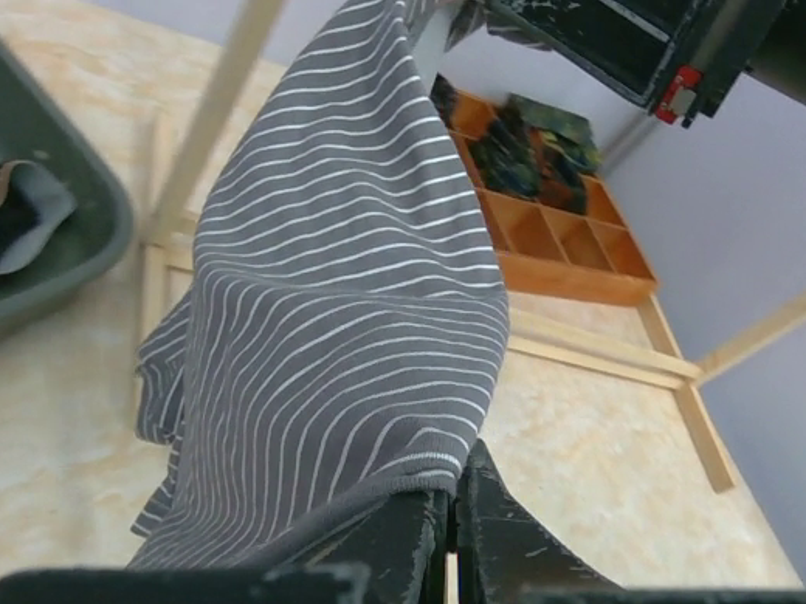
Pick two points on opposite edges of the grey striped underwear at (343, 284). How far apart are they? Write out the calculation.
Physical size ≈ 7.9 cm
Edge pixels: (194, 278), (504, 291)
Size in the image = √((504 - 194)² + (291 - 278)²) = 310 px
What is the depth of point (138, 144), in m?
0.51
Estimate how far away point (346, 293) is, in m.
0.16
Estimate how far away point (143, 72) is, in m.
0.56
